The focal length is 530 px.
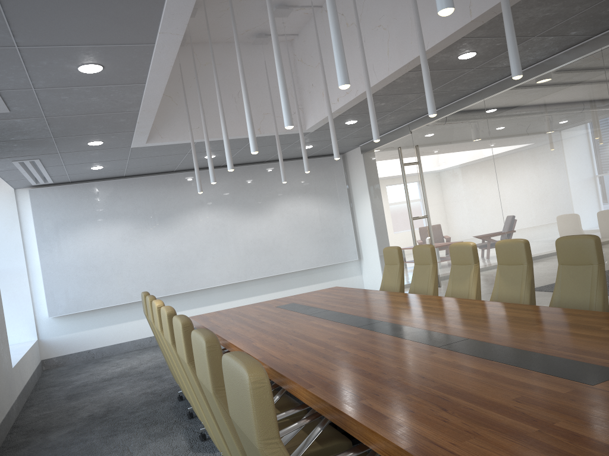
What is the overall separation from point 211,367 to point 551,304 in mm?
3596

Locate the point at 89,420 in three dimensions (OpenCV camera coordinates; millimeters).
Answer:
(-2571, 2300, 6306)

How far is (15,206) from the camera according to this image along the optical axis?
10.0 m

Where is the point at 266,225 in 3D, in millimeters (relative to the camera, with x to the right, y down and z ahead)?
(-842, -46, 11571)

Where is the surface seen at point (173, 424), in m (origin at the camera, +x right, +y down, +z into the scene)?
(-1.40, 2.11, 5.63)

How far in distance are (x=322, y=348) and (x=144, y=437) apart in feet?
8.19

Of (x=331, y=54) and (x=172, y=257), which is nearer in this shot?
(x=331, y=54)

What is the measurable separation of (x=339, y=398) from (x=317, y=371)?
62cm

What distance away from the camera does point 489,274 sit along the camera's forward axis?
836cm

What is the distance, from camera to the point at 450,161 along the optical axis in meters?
8.84

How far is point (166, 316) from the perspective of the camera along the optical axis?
13.0 ft

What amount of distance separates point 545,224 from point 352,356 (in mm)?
4641

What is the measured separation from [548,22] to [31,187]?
30.2ft

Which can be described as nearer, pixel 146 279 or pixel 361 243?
pixel 146 279

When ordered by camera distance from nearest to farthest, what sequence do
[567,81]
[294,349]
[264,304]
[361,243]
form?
1. [294,349]
2. [567,81]
3. [264,304]
4. [361,243]

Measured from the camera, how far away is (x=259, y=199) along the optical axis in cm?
1155

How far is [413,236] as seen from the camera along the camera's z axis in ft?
32.4

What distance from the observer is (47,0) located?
10.8 feet

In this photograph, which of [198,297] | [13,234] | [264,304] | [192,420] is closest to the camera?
[192,420]

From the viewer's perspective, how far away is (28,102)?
5.17 meters

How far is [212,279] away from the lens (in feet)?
36.3

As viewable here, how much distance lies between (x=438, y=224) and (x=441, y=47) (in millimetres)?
4427
